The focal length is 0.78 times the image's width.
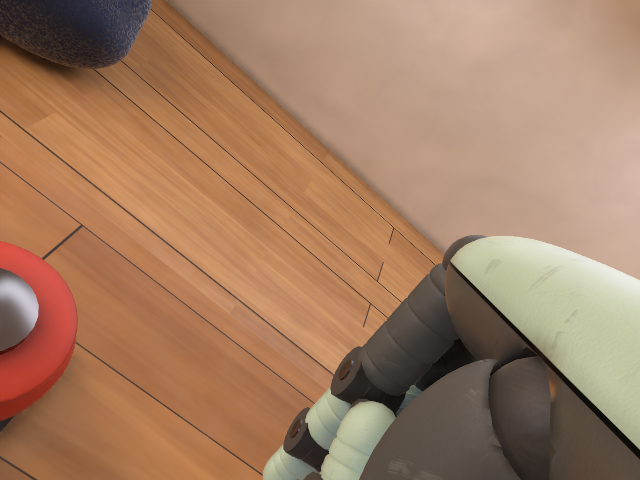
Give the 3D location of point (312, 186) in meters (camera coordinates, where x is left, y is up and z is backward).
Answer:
(0.031, 0.221, -2.095)

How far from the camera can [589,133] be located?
77.53 inches

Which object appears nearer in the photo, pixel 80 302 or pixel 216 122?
pixel 80 302

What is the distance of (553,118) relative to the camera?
1975mm

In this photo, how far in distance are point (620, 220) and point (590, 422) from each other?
241.9 cm

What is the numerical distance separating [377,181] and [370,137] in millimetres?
221

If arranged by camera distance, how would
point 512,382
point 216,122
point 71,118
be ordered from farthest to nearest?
point 216,122 > point 71,118 > point 512,382

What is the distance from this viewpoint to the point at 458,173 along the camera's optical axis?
222.2cm

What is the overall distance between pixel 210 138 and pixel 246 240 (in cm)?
43.5

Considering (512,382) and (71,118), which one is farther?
(71,118)

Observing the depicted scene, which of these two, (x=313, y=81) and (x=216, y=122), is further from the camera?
(x=313, y=81)

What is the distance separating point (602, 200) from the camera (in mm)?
2108

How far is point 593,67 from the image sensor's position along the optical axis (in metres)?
1.83

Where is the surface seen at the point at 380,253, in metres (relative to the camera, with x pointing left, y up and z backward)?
(-0.256, -0.057, -2.146)

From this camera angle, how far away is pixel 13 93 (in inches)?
56.11

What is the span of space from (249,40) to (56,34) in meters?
0.89

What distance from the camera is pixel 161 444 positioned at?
1.417ft

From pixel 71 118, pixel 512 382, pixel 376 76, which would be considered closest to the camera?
pixel 512 382

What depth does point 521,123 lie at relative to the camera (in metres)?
2.02

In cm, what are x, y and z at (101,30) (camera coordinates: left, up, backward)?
(61.4, 58.9, -142.4)

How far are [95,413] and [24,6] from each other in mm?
1355

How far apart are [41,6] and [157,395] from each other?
1320mm

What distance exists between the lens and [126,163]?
154.5cm
